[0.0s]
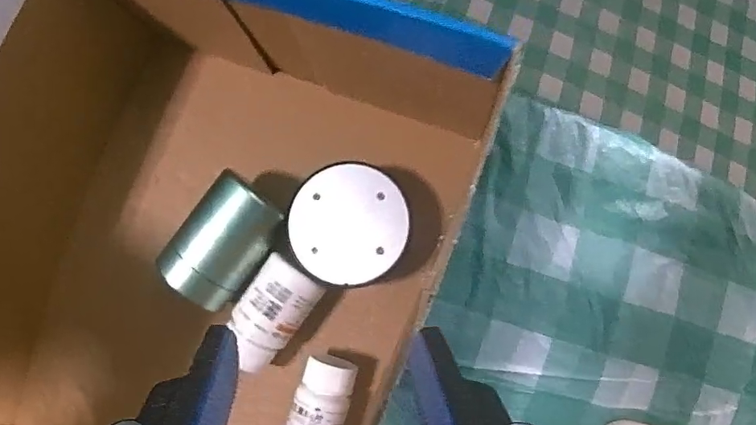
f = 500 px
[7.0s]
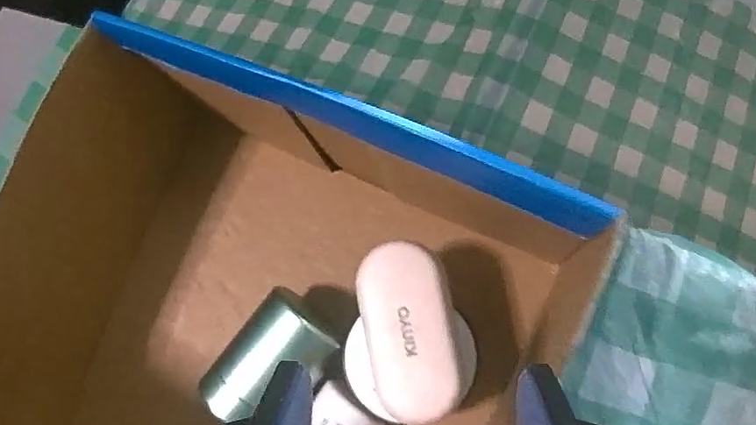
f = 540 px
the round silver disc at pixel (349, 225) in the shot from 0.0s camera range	23.1 cm
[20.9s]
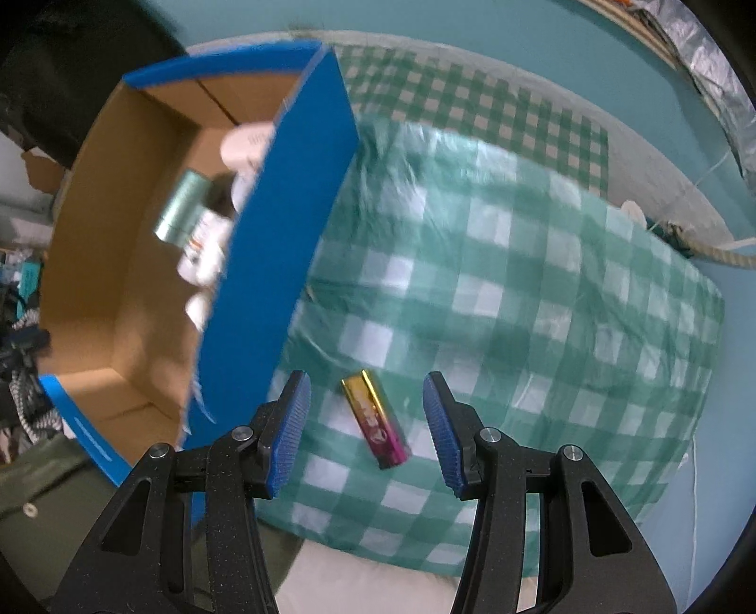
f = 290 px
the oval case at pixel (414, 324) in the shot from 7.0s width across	3.4 cm
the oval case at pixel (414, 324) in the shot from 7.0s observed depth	20.6 cm
